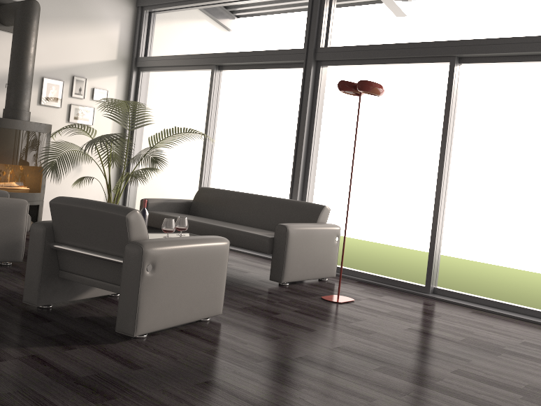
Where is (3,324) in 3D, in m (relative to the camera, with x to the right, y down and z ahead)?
(-1.47, 0.67, 3.48)

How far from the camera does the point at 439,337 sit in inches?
167

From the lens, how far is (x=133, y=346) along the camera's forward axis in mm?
3335

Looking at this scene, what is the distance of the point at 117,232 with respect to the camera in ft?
11.5

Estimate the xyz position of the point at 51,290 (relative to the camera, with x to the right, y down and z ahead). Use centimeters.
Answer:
(-135, 54, 387)

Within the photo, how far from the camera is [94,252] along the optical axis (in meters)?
3.63

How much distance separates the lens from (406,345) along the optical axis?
3.94 meters

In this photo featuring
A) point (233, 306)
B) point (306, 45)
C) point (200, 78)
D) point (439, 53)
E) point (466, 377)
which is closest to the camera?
point (466, 377)

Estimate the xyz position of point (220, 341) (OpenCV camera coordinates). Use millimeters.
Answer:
(-286, 791, 3604)

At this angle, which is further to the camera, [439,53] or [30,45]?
[30,45]

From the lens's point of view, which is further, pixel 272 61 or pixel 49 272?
pixel 272 61

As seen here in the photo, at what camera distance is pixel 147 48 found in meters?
8.74

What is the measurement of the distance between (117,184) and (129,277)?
4301 millimetres

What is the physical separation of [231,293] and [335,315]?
2.89 ft

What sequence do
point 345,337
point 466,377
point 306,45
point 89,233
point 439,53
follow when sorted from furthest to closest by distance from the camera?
1. point 306,45
2. point 439,53
3. point 345,337
4. point 89,233
5. point 466,377

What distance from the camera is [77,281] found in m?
3.82

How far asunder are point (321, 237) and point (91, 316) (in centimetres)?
249

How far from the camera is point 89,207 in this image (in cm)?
358

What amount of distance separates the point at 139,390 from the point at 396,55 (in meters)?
4.31

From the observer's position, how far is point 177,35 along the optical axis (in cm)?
929

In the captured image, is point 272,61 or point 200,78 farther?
point 200,78

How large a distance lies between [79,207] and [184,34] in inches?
249

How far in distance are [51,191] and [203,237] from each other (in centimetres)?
486
